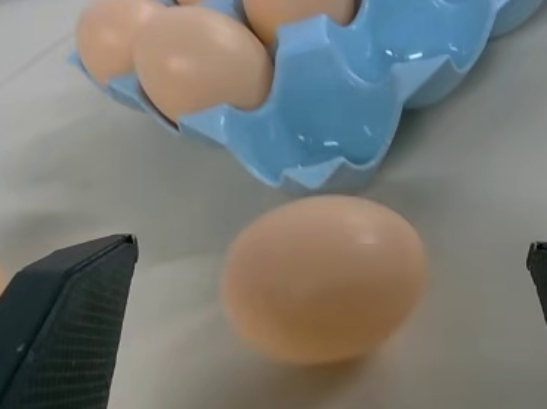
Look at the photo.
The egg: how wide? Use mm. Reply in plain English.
The true width of the egg is 47 mm.
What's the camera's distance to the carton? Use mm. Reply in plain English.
The depth of the carton is 180 mm.
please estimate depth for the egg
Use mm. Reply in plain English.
The range from the camera to the egg is 121 mm.
